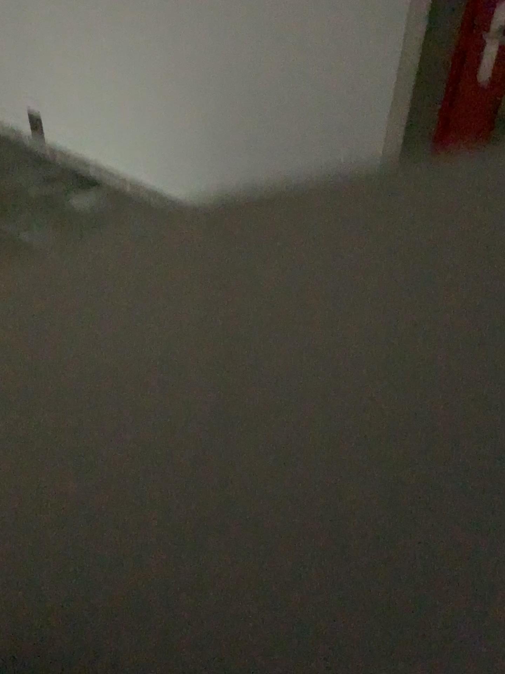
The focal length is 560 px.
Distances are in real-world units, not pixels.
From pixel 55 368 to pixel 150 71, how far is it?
1435 millimetres

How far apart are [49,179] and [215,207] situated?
3.44 ft

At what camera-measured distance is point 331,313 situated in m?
2.23

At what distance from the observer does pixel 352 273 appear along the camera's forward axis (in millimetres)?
2312

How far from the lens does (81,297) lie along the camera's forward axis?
2256 mm

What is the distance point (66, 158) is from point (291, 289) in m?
1.75

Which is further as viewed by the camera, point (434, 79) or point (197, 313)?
point (197, 313)

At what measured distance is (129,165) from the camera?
295cm

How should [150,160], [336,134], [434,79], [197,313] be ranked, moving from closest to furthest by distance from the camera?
[434,79]
[336,134]
[197,313]
[150,160]

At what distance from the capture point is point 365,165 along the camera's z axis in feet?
6.67

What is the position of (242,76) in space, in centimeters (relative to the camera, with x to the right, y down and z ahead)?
(-4, -100, 219)

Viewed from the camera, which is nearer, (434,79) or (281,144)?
(434,79)

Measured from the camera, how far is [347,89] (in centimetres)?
193

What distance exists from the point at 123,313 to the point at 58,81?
1608mm

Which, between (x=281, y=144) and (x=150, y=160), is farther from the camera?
(x=150, y=160)

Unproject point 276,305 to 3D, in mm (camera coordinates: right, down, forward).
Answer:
(101, -100, 2271)

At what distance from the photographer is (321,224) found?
7.56 ft

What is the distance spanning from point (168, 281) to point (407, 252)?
3.26 feet

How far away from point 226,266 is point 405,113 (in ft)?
3.15

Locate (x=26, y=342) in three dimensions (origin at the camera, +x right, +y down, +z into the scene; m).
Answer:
(-0.83, 0.05, 2.05)

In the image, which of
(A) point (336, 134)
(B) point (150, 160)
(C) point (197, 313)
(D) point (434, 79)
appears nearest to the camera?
(D) point (434, 79)

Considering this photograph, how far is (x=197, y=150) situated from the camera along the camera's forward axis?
101 inches

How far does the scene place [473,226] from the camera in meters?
2.02
